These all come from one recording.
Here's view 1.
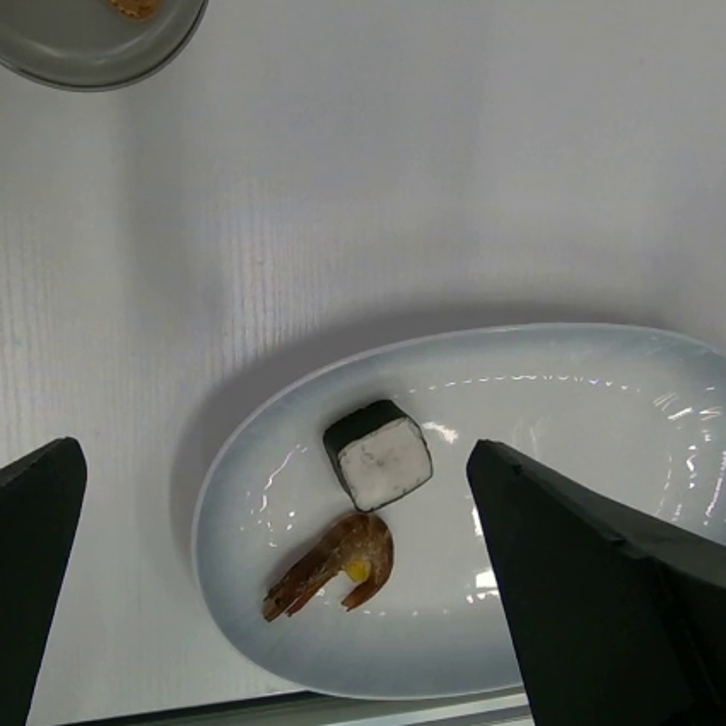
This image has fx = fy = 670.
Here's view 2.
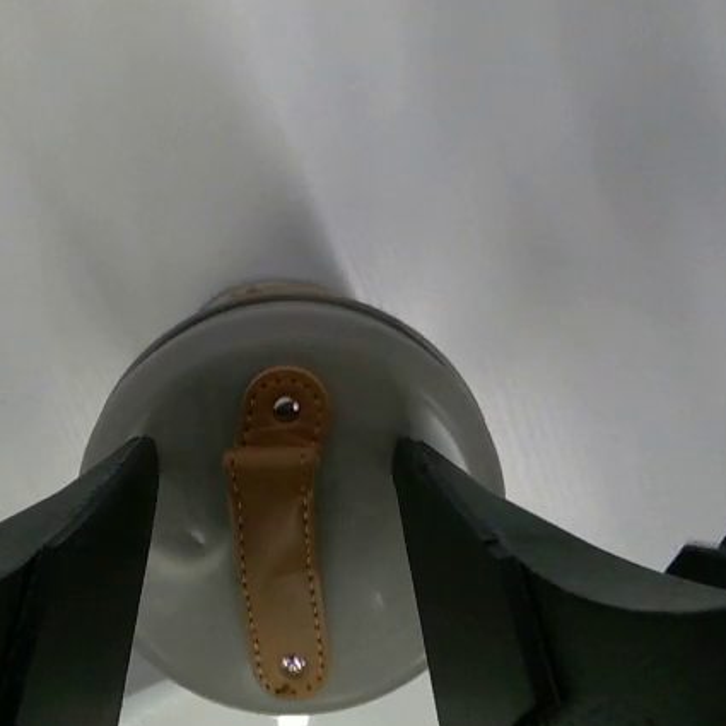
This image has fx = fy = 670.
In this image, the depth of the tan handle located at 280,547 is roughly 6 inches.
